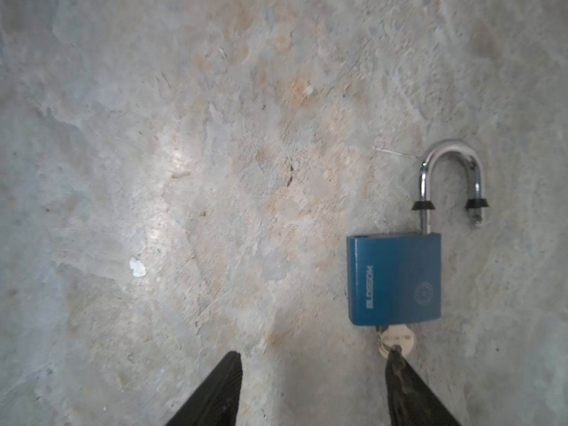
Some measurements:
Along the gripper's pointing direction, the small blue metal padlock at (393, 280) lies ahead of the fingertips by 3 centimeters.
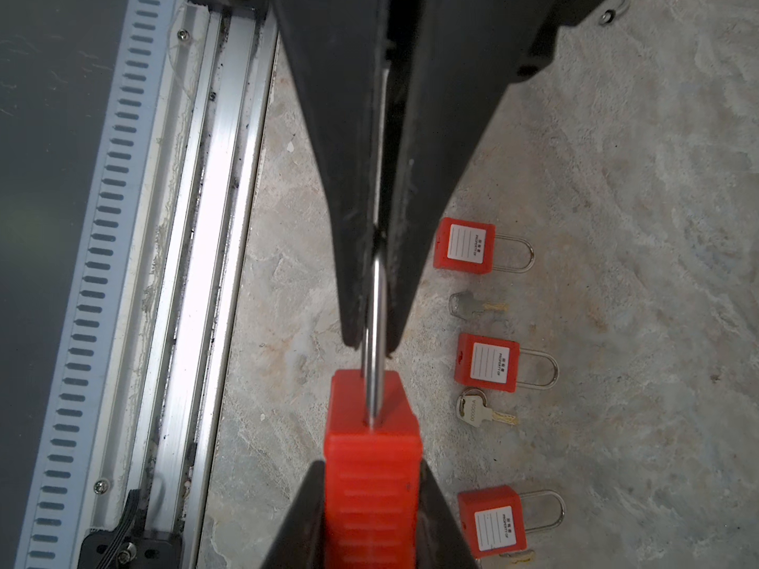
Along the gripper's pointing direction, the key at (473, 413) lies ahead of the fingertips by 16 centimeters.
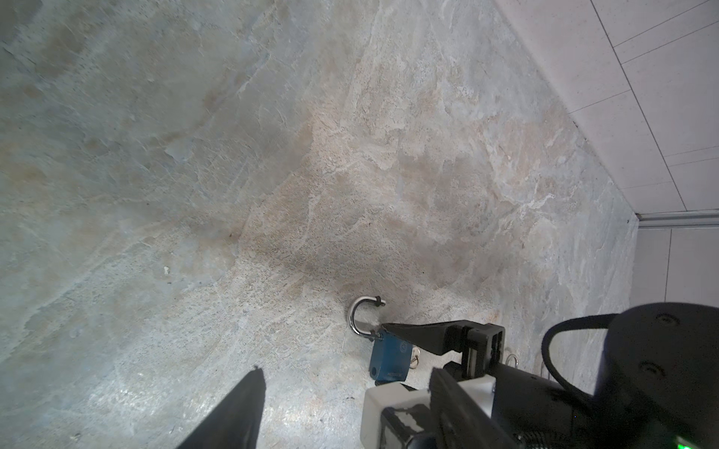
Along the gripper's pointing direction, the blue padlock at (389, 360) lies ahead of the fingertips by 11 centimeters.
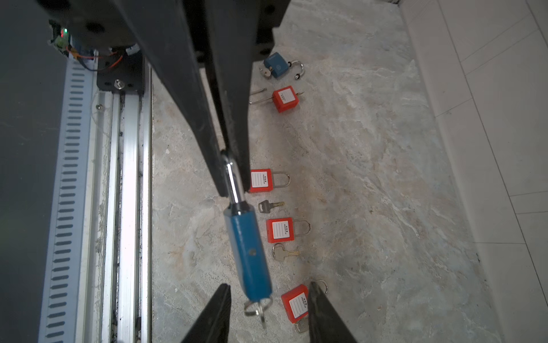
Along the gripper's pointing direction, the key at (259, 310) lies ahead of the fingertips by 10 centimeters.
